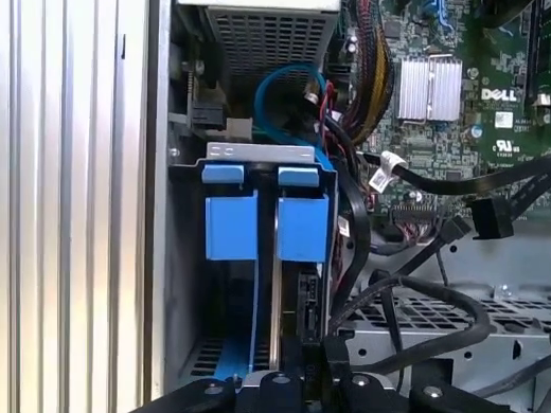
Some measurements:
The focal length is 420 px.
Question: The point at (374, 205) further away than the point at (153, 67)?
Answer: Yep.

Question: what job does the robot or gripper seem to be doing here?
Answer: it seems to be working on the drive bay inside an open computer.

Question: Could you estimate how far the spot at (303, 230) is from the camera? Roughly is fine.
Answer: Approx. 7 in.

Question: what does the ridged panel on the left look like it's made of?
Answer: it looks like it's made of metal.

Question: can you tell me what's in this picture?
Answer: it's a view into an open computer case with a green circuit board, lots of cables and a bay with blue plastic tabs, with a dark gripper at the bottom edge.

Question: Let me know whether the perforated cage wall at (532, 326) is farther from the camera than 20 in.
Answer: Nope.

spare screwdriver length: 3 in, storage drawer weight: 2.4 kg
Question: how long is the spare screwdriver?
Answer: the spare screwdriver is 3 in long.

